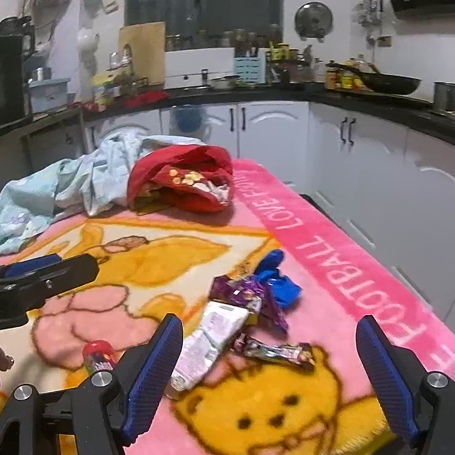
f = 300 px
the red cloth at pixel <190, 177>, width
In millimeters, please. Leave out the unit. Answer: 121
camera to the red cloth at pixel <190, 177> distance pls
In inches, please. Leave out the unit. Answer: 19.4
